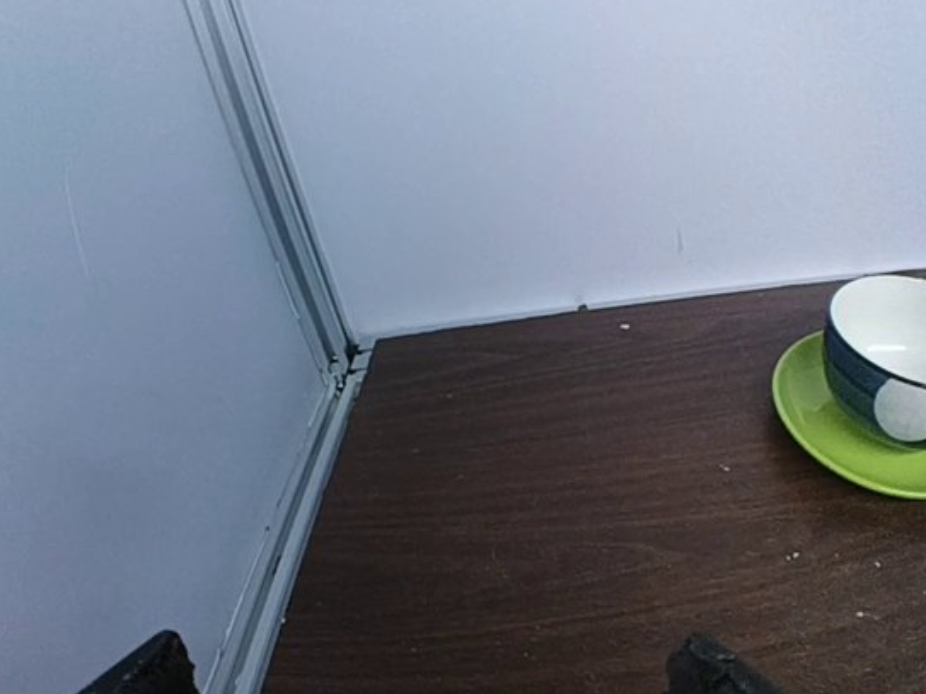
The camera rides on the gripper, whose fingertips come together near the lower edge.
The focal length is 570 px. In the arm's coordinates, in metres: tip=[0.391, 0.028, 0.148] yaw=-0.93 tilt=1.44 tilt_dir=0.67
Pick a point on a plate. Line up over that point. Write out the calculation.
Plate: at (885, 469)
Going straight down, the gripper lands: below the image
Offset right in the image ~ 0.215 m
Offset up in the image ~ 0.121 m
Image right, in the arm's axes = (cos(yaw), sin(yaw)) = (cos(-0.93), sin(-0.93)) = (0.598, -0.802)
Image up, in the arm's axes = (-sin(yaw), cos(yaw)) = (0.802, 0.598)
Move = offset right * image right + offset up * image up = 0.215 * (0.598, -0.802) + 0.121 * (0.802, 0.598) = (0.226, -0.100) m
New position = tip + move = (0.391, 0.028) + (0.226, -0.100) = (0.617, -0.072) m
Distance to move = sqrt(0.226**2 + (-0.100)**2) = 0.247 m
Already lined up (within 0.02 m)? 0.247 >= 0.02, so no
